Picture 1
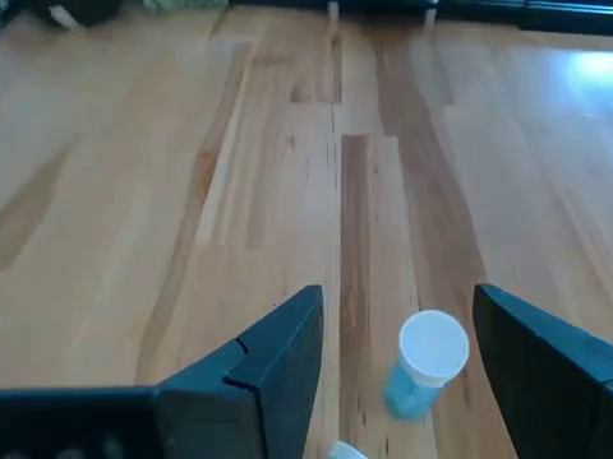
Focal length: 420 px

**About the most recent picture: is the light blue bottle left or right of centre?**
Right

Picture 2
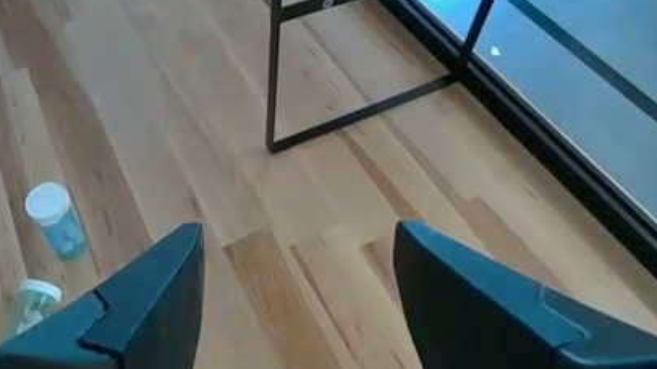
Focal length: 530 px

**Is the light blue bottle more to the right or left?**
Left

